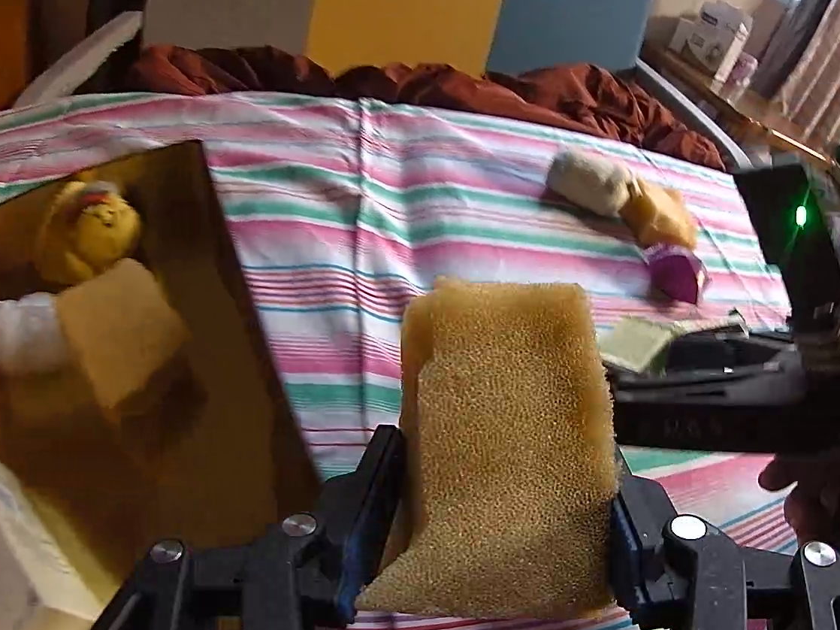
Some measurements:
Prompt: Determine the physical width of the yellow sponge at 512,486.
Response: 1.7 in

Prompt: Give the depth of the rust-brown blanket relative to the camera.
Response: 25.4 in

